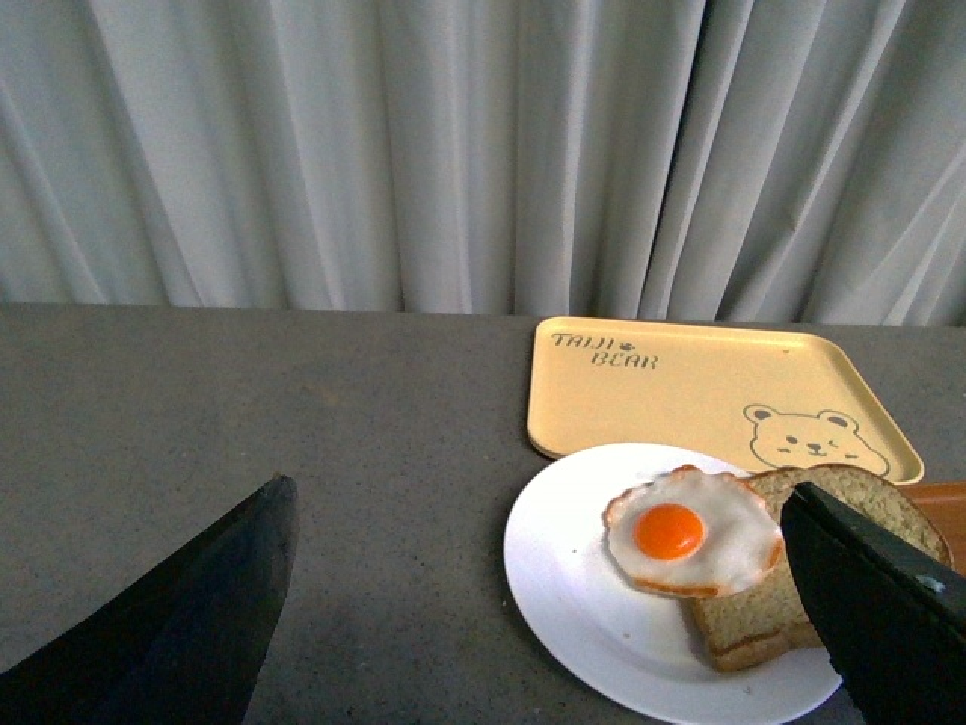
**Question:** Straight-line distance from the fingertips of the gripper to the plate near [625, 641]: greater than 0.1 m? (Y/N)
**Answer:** Y.

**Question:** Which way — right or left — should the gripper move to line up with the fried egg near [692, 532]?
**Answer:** Right.

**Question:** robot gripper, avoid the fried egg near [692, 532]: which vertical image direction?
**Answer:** Up.

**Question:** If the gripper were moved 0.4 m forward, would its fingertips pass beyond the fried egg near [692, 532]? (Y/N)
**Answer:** Y.

